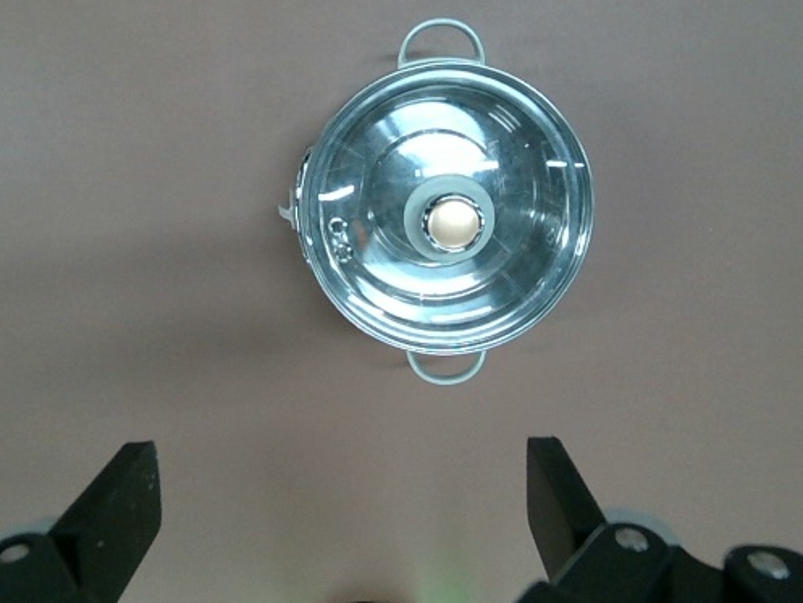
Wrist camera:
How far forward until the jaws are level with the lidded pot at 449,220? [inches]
12 in.
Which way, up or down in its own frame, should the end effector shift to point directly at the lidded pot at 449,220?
Move up.
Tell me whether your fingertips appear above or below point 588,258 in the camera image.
In the camera image, the fingertips are below point 588,258.
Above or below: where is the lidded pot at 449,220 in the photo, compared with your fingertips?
In the photo, the lidded pot at 449,220 is above the fingertips.
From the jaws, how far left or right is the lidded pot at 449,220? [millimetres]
61 mm right, approximately.
